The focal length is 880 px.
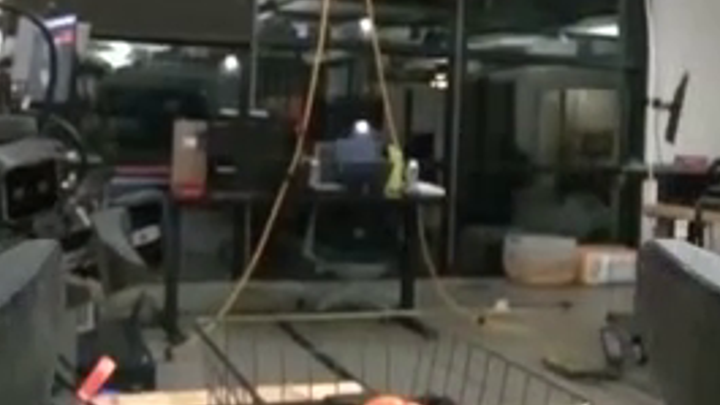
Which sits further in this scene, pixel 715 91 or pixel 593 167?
pixel 593 167

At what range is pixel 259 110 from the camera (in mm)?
4706

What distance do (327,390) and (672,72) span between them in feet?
14.810

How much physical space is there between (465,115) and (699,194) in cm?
156.3

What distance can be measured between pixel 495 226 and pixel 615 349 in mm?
1219

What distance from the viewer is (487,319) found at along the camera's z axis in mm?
4916

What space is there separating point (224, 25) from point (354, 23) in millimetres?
767

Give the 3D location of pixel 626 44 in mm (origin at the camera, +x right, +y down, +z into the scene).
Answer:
(1625, -976, 5532)

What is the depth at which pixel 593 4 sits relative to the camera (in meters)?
5.458

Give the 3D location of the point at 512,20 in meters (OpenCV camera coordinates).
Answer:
(0.900, -1.094, 5.324)

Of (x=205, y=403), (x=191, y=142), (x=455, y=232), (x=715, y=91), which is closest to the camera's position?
(x=205, y=403)

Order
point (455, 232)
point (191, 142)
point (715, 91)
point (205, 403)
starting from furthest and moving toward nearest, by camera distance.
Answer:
point (455, 232)
point (715, 91)
point (191, 142)
point (205, 403)

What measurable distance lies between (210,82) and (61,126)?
3996mm

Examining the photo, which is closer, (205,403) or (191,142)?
(205,403)

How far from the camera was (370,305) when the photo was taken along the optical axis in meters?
4.896

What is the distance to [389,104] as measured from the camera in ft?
16.622

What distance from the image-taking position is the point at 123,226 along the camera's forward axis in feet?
1.997

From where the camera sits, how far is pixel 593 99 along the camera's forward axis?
5483 mm

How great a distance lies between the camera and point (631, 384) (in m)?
4.153

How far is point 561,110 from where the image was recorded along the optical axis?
5435mm

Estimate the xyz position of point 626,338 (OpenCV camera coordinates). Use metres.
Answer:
(1.243, 0.631, 4.342)

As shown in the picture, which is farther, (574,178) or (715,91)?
(574,178)

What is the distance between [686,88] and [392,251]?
1783mm
